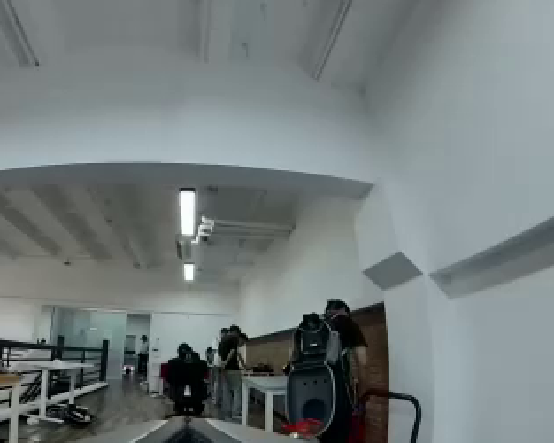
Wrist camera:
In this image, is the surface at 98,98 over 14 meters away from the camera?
nope
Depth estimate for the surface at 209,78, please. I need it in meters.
Roughly 7.947 meters from the viewpoint.
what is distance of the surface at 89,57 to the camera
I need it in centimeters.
Estimated at 702.8 centimeters.
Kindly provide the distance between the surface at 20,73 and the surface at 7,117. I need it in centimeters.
202.7 centimeters or so.
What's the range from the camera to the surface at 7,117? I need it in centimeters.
The camera is 549.4 centimeters from the surface at 7,117.
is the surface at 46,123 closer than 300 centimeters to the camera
nope
